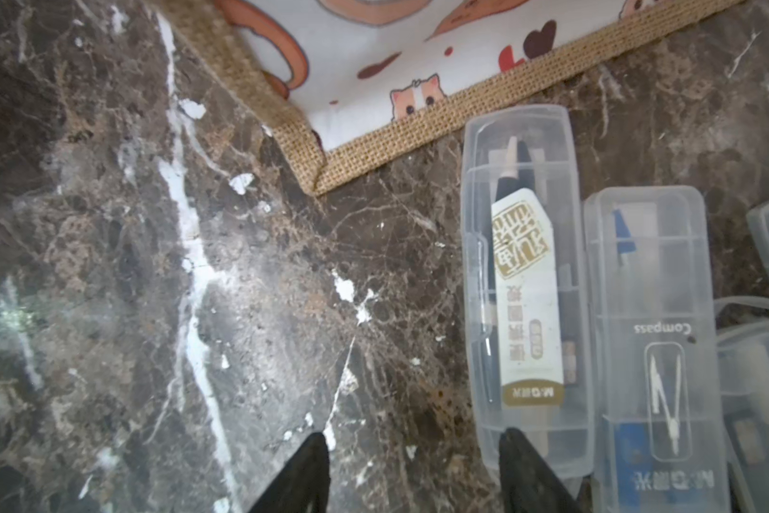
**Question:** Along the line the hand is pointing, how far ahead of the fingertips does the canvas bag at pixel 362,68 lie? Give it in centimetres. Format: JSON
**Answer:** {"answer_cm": 5.4}

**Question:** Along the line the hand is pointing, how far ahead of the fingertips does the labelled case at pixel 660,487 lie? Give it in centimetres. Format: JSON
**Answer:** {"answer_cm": 0.8}

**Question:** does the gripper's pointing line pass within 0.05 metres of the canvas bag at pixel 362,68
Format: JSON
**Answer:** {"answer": false}

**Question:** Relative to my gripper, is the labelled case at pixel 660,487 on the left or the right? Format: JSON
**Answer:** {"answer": "right"}

